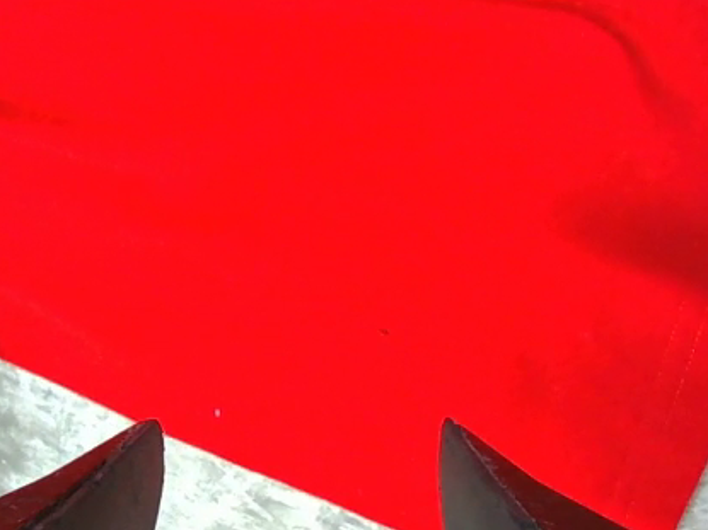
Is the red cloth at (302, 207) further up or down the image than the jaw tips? The red cloth at (302, 207) is further up in the image.
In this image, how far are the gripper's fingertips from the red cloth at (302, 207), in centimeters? About 11.5 centimeters straight-line.
